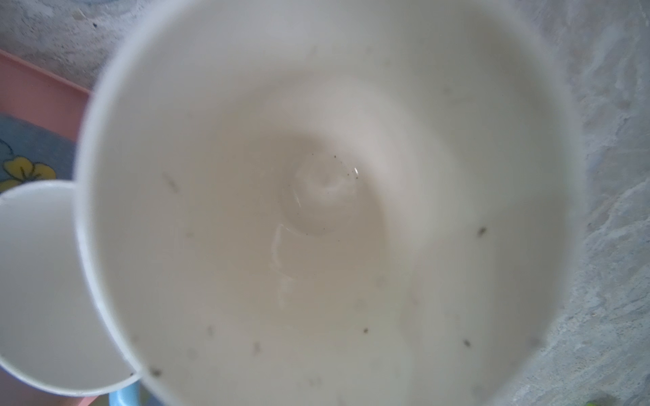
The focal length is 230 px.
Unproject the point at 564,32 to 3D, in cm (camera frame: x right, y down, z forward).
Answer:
(20.4, -14.2, 18.7)

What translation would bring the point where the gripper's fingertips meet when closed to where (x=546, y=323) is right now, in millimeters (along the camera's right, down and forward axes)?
(60, -26, -36)

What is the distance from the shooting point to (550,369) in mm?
228

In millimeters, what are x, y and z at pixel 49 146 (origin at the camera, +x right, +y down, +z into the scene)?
(-154, -40, 134)

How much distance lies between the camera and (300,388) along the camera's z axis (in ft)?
0.215

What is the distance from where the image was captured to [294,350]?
6.3 centimetres

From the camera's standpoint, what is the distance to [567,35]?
18.7 cm

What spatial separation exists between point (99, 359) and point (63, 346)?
0.053ft

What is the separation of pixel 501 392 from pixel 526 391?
277 mm

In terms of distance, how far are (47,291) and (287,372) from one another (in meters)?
0.127

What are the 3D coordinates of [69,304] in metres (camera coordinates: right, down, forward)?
(-0.118, 0.038, 0.110)

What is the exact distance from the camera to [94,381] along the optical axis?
97mm

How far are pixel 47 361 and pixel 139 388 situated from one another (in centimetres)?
3.8

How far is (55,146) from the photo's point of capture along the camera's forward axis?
138 mm

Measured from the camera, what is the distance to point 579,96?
194 mm

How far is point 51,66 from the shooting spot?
6.84 inches

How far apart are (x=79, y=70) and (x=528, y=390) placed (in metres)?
0.483

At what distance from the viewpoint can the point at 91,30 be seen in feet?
0.563

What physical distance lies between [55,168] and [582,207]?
8.77 inches
